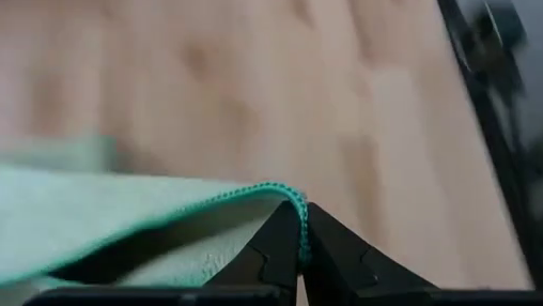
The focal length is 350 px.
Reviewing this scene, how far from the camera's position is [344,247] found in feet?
0.24

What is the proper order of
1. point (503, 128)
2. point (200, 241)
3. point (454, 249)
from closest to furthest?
point (200, 241) < point (454, 249) < point (503, 128)

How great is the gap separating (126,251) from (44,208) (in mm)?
78

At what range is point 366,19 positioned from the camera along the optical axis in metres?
0.36

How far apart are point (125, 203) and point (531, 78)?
15.57 inches

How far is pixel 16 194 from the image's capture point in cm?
26.5

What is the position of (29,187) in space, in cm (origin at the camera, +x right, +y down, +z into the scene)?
(-18.8, 2.7, 26.7)

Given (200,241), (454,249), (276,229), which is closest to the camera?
(276,229)

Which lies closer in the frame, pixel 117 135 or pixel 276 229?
pixel 276 229

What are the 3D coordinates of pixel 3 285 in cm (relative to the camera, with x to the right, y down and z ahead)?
(-19.1, 9.4, 24.3)

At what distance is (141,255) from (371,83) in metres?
0.25

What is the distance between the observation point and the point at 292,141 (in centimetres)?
30.8

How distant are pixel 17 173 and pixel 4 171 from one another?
11 mm

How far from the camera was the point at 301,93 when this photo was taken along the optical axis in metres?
0.32

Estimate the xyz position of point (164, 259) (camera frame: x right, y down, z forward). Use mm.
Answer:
(-71, 70, 226)

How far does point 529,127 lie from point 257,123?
0.853 ft

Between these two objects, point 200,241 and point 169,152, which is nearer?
point 200,241

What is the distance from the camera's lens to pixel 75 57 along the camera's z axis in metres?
0.32

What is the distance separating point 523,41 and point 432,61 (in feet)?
0.25

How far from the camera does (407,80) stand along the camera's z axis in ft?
1.10

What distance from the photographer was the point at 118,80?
31.7 cm

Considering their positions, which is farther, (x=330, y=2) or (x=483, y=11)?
(x=330, y=2)

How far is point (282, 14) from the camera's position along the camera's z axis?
1.153 feet
